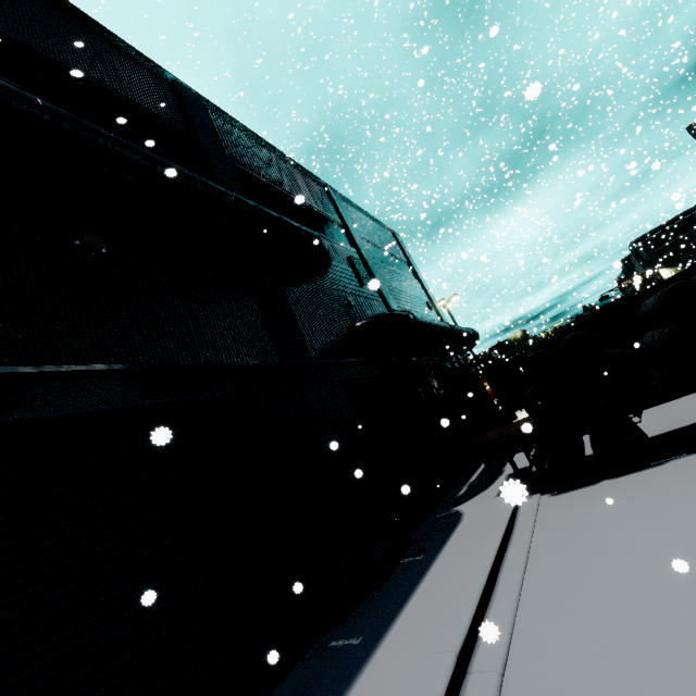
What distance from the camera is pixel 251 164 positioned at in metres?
12.5

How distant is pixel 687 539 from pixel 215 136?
14090 mm

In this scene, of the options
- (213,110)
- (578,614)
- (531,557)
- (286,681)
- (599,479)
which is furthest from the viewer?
(213,110)

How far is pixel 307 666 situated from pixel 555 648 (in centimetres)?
348

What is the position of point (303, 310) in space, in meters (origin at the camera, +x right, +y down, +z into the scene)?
(-1.28, -1.09, 10.13)

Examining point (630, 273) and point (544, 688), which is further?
point (630, 273)

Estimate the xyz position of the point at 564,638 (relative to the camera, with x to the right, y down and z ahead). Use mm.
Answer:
(2387, 3200, 3828)

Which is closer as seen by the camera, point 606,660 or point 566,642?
point 606,660

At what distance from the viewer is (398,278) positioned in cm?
1978

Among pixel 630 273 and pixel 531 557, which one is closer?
pixel 531 557

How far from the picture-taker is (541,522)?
6.99 metres

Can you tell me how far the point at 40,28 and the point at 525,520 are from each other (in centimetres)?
1489

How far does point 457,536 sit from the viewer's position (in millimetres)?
7527

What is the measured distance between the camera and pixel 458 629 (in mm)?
4301

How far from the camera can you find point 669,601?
369cm

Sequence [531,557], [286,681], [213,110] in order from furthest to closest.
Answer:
[213,110], [531,557], [286,681]

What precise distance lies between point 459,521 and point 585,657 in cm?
509

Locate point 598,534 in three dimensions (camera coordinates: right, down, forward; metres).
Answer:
(4.02, 2.99, 5.59)

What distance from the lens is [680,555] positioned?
14.1ft

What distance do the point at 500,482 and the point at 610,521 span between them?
453 cm

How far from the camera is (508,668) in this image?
3.79 meters

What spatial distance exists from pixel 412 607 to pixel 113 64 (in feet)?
45.7

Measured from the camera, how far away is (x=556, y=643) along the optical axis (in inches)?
151
